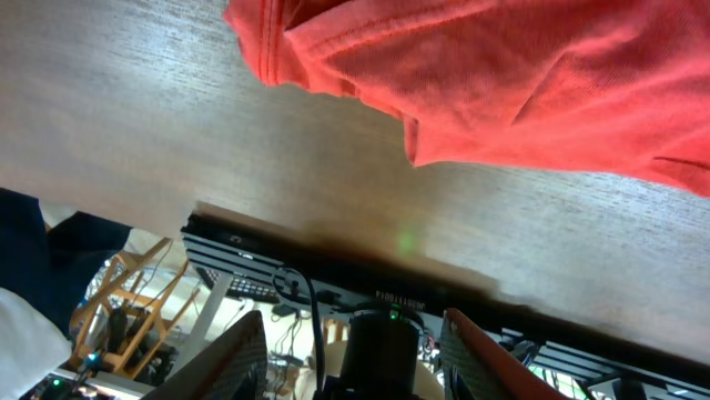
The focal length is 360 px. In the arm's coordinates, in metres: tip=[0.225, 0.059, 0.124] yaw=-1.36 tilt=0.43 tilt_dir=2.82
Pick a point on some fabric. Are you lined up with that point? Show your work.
Fabric: at (558, 85)
Going straight down, the gripper lands at: (415, 78)
Gap right in the image ≈ 0.053 m
Gap up in the image ≈ 0.027 m
Image right, in the arm's axes = (cos(yaw), sin(yaw)) = (cos(-1.36), sin(-1.36)) = (0.209, -0.978)
Image up, in the arm's axes = (-sin(yaw), cos(yaw)) = (0.978, 0.209)
Move = gap right × image right + gap up × image up = 0.053 × (0.209, -0.978) + 0.027 × (0.978, 0.209) = (0.037, -0.046) m
Target = tip + move = (0.225, 0.059) + (0.037, -0.046) = (0.262, 0.013) m
Length of the move = √(0.037² + (-0.046)²) = 0.059 m
Lined up (within 0.02 m)? 0.059 ≥ 0.02, so no
